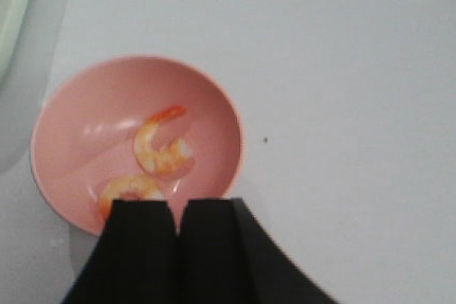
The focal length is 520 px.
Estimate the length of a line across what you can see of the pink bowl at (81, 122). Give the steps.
Real size ≈ 13.2 cm
Edge pixels: (31, 155), (241, 130)
Apparent size = sqrt((241 - 31)^2 + (155 - 130)^2) = 211 px
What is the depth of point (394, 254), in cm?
34.7
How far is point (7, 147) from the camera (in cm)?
39.2
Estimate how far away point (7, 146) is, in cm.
39.2
